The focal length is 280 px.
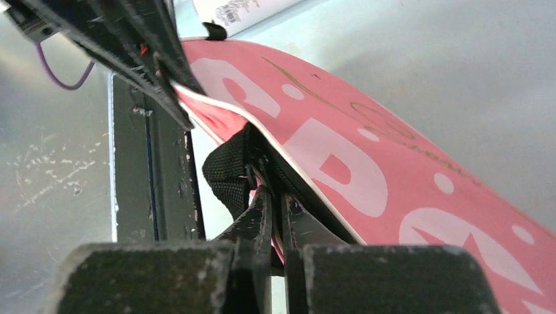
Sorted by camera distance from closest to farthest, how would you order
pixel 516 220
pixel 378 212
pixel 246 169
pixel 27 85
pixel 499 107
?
1. pixel 246 169
2. pixel 378 212
3. pixel 516 220
4. pixel 499 107
5. pixel 27 85

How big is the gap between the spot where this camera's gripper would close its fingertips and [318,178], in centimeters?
2.5

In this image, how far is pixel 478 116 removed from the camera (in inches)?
11.22

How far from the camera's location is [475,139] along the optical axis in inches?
11.05

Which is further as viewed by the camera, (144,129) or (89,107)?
(89,107)

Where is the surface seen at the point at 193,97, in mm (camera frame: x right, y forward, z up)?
(-44, 143, 30)

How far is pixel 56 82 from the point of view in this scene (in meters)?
0.492

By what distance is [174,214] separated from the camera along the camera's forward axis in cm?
35.7

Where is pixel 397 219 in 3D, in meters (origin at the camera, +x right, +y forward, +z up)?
(0.068, 0.164, -0.036)

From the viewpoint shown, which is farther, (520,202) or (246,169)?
(520,202)

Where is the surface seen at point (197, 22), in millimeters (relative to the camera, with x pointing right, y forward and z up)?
(-125, 421, 203)

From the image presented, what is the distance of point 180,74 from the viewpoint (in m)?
0.141

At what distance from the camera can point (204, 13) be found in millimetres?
361

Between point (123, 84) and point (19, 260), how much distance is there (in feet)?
0.994

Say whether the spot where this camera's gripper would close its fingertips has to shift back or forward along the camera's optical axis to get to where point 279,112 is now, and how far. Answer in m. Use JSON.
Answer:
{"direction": "forward", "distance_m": 0.042}

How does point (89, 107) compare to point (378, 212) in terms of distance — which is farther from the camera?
point (89, 107)

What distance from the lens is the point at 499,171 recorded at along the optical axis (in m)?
0.268

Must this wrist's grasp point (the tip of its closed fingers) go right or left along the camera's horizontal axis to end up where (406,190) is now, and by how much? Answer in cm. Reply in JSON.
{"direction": "right", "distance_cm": 8.5}

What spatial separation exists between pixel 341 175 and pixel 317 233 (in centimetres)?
9.1

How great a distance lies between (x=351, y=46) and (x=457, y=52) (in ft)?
0.384

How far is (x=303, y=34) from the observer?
37.0 cm

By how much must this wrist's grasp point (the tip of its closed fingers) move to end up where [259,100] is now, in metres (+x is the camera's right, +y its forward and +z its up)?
(-0.014, 0.042, 0.057)

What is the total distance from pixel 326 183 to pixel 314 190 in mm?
44

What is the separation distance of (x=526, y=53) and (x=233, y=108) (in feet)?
1.077

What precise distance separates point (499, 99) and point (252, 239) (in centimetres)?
31.9

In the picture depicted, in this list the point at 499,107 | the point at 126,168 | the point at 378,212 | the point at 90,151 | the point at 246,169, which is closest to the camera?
the point at 246,169

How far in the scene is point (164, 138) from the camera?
0.392 metres
